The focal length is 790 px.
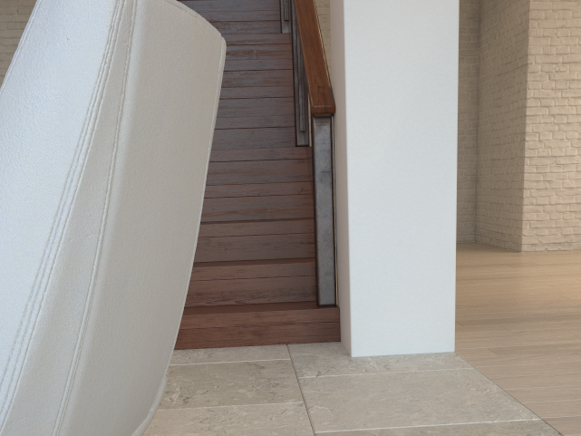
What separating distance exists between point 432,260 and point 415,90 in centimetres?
67

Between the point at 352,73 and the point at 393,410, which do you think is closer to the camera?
the point at 393,410

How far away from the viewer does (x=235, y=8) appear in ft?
19.8

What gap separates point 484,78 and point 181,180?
8.14 meters

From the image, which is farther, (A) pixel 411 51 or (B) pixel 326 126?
(B) pixel 326 126

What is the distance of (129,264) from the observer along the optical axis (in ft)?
3.79

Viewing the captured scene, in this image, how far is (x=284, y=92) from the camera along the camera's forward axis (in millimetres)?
5092

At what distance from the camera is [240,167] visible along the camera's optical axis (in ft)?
15.1

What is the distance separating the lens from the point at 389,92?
129 inches

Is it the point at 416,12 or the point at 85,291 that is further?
the point at 416,12

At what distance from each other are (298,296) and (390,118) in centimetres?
104

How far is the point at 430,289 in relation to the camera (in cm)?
332

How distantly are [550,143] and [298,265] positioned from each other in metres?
4.61

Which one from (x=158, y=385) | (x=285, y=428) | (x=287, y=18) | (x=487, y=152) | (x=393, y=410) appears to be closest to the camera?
(x=158, y=385)

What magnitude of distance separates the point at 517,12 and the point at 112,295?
752 cm

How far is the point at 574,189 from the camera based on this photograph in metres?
7.74

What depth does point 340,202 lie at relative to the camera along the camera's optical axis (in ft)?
11.6

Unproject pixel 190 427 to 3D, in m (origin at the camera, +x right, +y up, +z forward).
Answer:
(-0.31, -0.64, 2.38)

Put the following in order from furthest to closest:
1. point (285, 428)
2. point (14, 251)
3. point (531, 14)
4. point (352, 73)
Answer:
point (531, 14)
point (352, 73)
point (285, 428)
point (14, 251)

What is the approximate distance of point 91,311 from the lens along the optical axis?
1.08 meters

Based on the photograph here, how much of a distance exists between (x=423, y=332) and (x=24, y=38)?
255 cm

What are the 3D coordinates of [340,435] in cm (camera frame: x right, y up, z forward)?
(15, -63, 224)

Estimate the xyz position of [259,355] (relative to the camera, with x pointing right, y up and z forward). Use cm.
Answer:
(-14, -59, 341)
